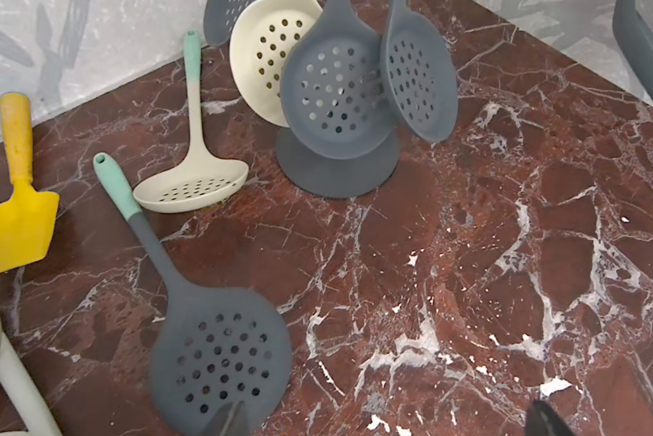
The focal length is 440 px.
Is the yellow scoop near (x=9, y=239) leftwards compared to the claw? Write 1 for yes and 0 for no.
1
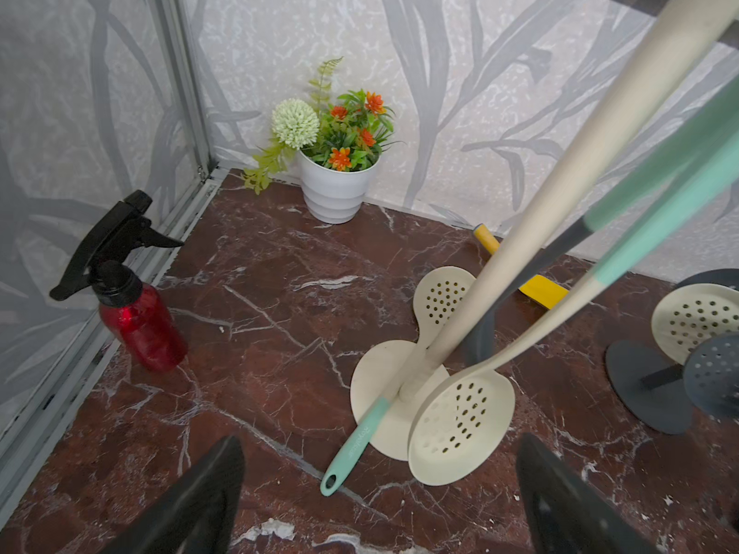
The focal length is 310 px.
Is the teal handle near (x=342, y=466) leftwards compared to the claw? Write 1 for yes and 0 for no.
1
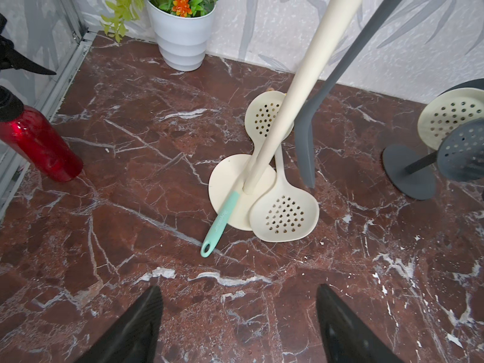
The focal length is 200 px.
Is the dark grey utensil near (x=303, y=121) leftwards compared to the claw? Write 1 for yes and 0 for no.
0
